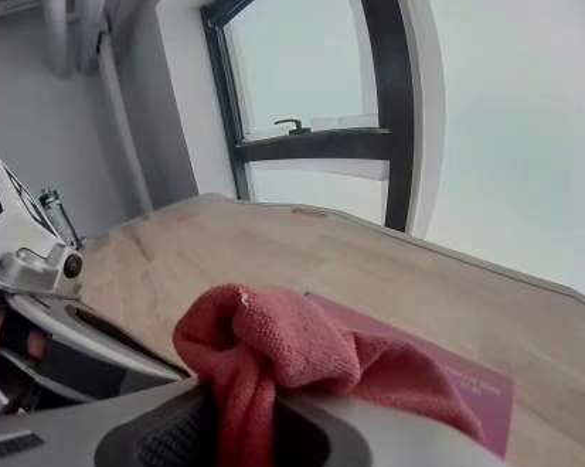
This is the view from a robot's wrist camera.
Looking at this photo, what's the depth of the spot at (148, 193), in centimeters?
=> 141.5 centimeters
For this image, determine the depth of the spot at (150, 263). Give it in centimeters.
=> 38.3 centimeters
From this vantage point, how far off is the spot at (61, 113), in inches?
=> 40.9 inches
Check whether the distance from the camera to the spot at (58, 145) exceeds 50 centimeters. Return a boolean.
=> true
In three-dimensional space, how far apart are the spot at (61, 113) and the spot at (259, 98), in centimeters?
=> 167.4 centimeters
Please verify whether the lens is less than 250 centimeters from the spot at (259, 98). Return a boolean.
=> true
